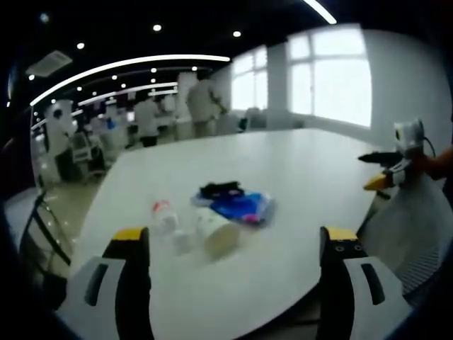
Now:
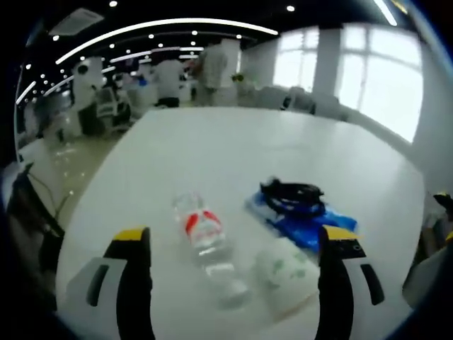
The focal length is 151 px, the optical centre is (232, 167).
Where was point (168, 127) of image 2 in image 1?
[139, 164]
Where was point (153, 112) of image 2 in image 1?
[128, 153]
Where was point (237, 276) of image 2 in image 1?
[186, 237]
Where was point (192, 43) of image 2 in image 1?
[153, 80]
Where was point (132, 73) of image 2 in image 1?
[99, 116]
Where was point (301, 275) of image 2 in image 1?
[210, 221]
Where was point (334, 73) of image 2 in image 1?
[285, 86]
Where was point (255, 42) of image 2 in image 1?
[211, 71]
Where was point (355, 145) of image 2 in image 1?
[300, 147]
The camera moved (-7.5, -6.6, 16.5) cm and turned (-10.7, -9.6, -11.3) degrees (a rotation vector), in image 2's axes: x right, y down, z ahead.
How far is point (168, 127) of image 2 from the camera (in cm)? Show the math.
Match in image 1: (139, 164)
Lens distortion: too large to triangulate
Estimated depth ≈ 56.9 cm
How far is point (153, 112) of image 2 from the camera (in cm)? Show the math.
Match in image 1: (128, 153)
Lens distortion: too large to triangulate
Estimated depth ≈ 76.4 cm
